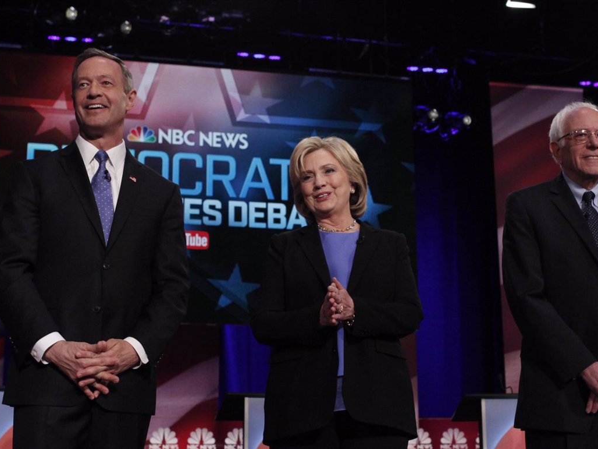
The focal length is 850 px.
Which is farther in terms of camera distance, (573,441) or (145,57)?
(145,57)

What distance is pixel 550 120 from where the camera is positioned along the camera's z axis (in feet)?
24.6

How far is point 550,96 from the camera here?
765 centimetres

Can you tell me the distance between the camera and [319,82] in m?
6.31

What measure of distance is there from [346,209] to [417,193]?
512 cm

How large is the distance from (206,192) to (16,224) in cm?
354

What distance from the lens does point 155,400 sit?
8.01 ft

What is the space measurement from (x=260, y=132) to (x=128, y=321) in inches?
150

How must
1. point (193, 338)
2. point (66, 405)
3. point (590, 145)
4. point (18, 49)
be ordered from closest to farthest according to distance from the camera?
point (66, 405), point (590, 145), point (18, 49), point (193, 338)

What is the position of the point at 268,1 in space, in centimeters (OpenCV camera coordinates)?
(-24, -177, 678)

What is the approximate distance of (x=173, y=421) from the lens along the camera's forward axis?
21.4 feet

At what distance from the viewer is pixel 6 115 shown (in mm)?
5822

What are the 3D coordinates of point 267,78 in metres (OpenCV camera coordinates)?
(-0.23, -1.06, 6.25)

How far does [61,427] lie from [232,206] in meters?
3.79

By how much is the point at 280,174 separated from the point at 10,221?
12.3ft

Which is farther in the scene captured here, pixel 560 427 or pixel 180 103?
pixel 180 103

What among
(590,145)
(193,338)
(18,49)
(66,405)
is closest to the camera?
(66,405)

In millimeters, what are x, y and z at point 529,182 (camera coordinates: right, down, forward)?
(2018, -368, 7422)

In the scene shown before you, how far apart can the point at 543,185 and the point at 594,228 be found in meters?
0.24

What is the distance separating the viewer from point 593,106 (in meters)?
3.01

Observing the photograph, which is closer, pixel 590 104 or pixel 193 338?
pixel 590 104

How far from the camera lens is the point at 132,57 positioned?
625 cm

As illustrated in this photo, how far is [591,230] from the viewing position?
2.84 metres
